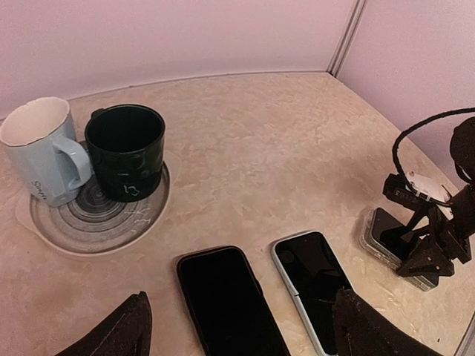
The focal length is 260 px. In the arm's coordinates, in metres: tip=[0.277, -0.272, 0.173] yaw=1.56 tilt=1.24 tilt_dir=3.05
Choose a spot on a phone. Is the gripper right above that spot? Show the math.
Phone: at (230, 311)
Where the gripper would land: (204, 350)
Error right in the image ≈ 0.025 m
Error up in the image ≈ 0.041 m
Image right, in the arm's axes = (cos(yaw), sin(yaw)) = (cos(1.56), sin(1.56)) = (0.011, 1.000)
Image up, in the arm's axes = (-sin(yaw), cos(yaw)) = (-1.000, 0.011)
Move = error right · image right + error up · image up = 0.025 · (0.011, 1.000) + 0.041 · (-1.000, 0.011) = (-0.041, 0.025) m
New position = tip + move = (0.277, -0.272) + (-0.041, 0.025) = (0.236, -0.247) m
Distance to move = √((-0.041)² + 0.025²) = 0.048 m
Lined up (within 0.02 m)? 0.048 ≥ 0.02, so no
